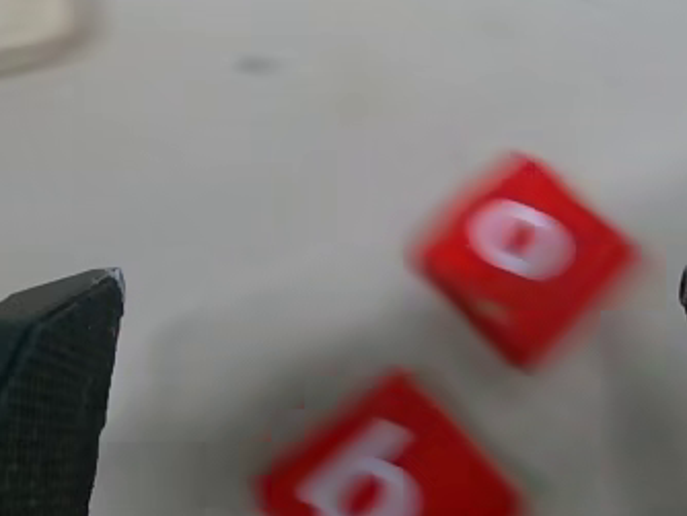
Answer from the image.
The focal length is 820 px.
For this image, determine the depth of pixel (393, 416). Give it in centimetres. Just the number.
12.9

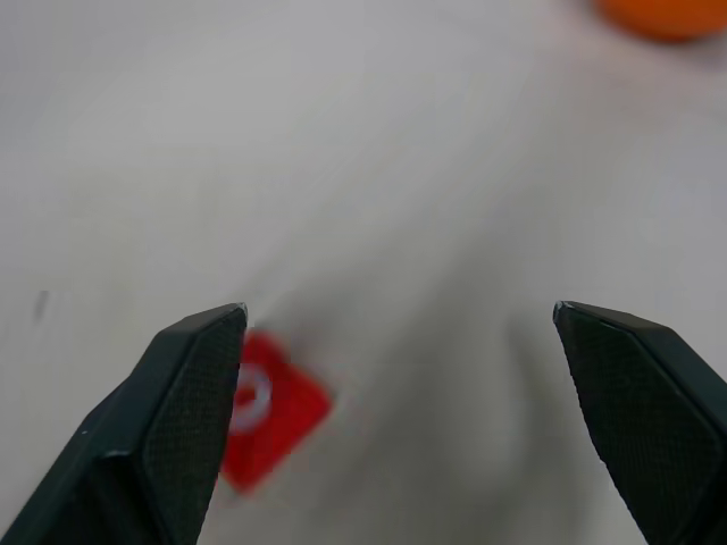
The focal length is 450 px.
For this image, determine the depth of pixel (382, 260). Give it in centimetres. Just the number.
14.9

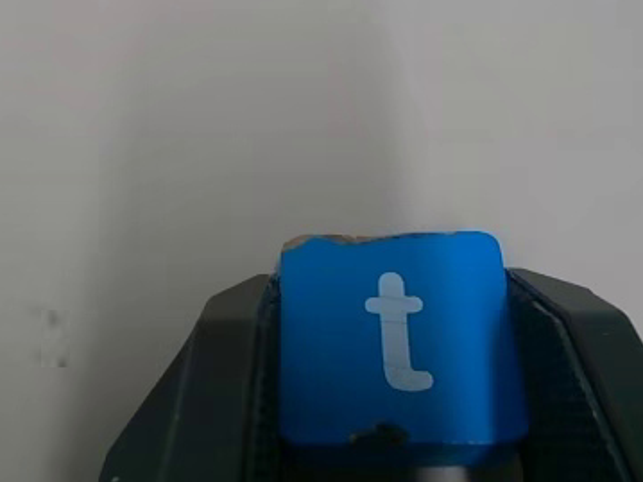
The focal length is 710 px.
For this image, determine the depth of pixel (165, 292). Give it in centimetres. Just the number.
11.0

